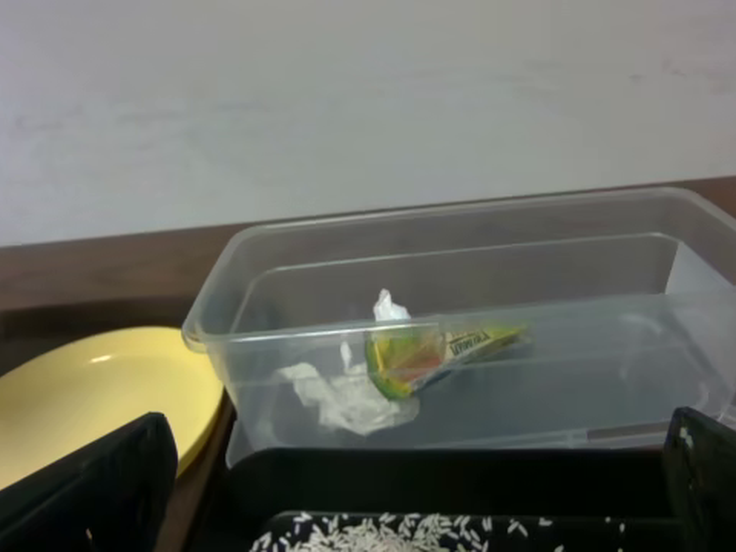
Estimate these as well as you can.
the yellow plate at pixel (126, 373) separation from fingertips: 36 centimeters
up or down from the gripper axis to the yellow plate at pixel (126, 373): down
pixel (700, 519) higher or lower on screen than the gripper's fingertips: lower
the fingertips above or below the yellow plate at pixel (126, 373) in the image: below
